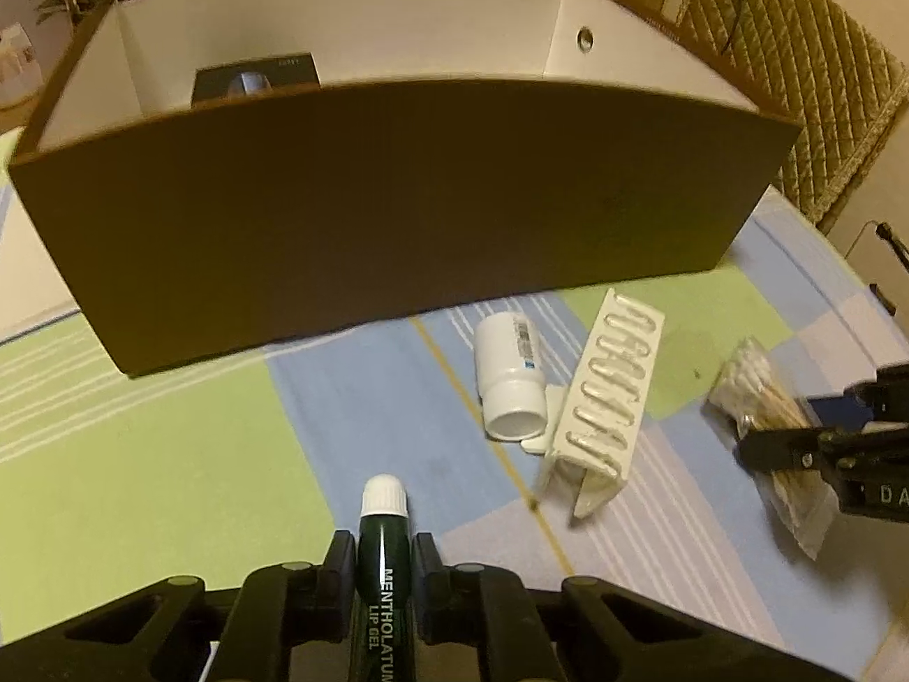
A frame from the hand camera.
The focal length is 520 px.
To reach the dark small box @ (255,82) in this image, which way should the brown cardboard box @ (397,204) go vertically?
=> Up
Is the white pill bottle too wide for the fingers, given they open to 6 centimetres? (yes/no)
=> No
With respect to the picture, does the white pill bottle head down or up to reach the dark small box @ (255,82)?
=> Up
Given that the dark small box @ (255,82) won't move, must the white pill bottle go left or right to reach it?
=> Left
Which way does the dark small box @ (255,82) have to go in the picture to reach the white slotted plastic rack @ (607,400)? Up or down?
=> Down
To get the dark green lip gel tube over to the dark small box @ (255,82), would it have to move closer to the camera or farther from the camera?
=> Farther
